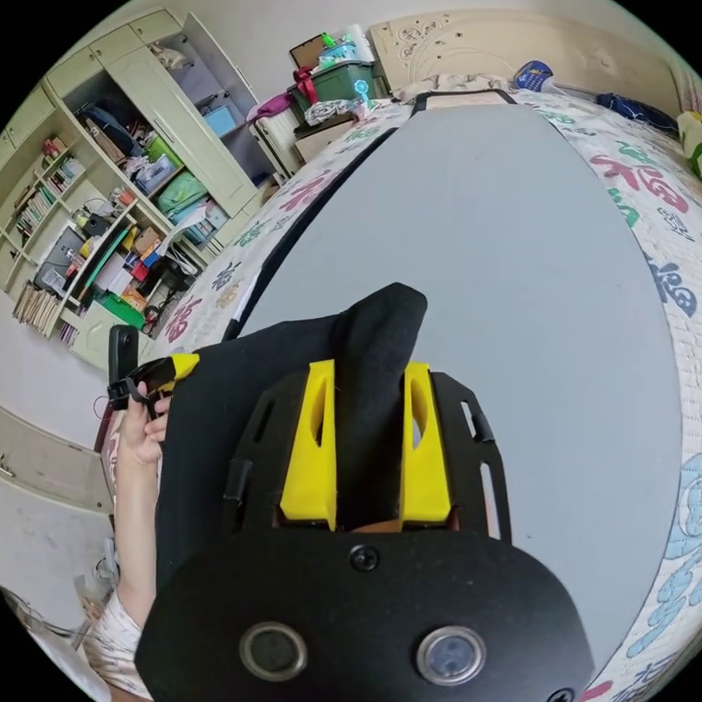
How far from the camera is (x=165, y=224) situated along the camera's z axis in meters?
2.179

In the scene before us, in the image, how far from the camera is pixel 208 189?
7.998 ft

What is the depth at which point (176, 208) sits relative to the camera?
2283 mm

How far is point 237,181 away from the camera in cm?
270.5

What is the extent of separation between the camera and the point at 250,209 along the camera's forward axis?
3.014m

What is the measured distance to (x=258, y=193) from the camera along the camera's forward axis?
3020mm

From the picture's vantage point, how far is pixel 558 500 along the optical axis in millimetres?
143

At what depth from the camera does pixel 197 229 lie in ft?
8.720

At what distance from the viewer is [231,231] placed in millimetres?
2903
